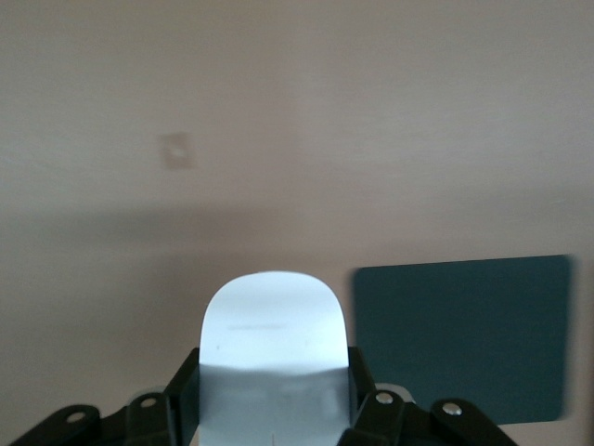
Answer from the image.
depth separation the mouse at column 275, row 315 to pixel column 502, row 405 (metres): 0.191
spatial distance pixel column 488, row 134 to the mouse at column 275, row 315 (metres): 0.252
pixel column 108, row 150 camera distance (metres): 0.287
